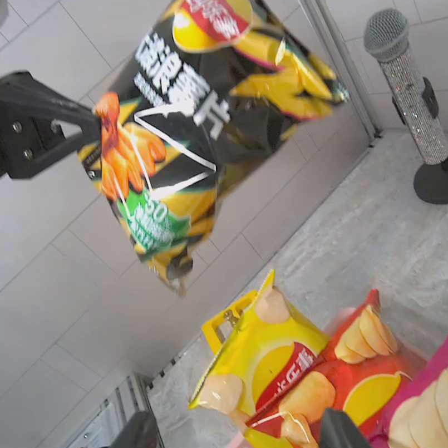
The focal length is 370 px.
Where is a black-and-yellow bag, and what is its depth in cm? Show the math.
Position in the image: (218, 85)
Edges: (115, 214), (280, 21)
Apparent size = sqrt((280 - 115)**2 + (214 - 21)**2) = 254 px
Real size ~ 17.5 cm
Distance from the camera = focal length * real size / apparent size = 370 * 17.5 / 254 = 25.5 cm
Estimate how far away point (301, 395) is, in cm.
32.7
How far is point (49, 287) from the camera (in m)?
0.662
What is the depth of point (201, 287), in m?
0.782
